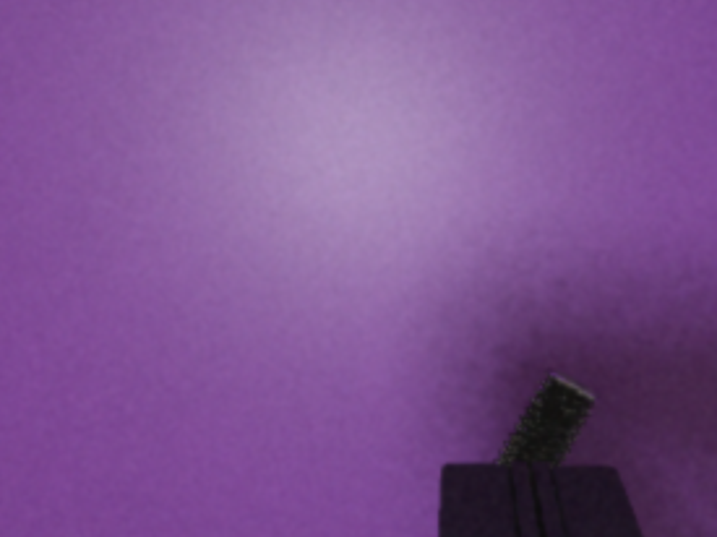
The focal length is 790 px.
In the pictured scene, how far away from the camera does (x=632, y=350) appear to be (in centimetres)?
14.8

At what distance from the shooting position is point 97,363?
16.6 cm

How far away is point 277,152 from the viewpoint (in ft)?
0.523

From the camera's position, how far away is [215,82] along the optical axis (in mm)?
161

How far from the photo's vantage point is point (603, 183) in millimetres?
149

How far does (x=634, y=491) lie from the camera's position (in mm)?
148

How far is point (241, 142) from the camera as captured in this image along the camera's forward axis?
0.160 meters

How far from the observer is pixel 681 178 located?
0.480 ft

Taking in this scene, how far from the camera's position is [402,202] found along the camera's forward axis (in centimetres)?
15.5
